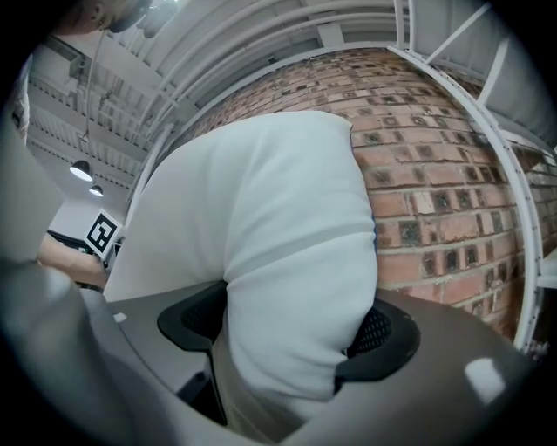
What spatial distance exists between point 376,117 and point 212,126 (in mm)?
938

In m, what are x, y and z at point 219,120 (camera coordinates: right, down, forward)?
(-0.399, -0.680, 0.702)

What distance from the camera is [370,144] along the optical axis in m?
0.25

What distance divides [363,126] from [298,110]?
252 millimetres

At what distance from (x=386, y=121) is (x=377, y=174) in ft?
0.63

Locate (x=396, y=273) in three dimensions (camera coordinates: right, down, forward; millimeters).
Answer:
(212, 93, 182)

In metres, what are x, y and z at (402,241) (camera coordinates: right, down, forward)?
(0.229, 0.035, 0.188)

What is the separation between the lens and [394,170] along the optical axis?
0.22 meters

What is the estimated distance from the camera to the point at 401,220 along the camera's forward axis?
0.642ft

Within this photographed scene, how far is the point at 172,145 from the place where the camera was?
4.267 ft

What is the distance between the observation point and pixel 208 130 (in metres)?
0.73

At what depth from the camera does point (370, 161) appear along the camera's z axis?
247 mm

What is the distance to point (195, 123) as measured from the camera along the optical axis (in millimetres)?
1012

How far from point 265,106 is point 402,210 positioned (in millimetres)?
685

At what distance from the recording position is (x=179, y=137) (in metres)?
1.21

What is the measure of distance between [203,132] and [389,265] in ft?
3.98

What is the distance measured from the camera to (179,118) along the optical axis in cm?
125.2

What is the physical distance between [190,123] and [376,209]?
6.337 ft
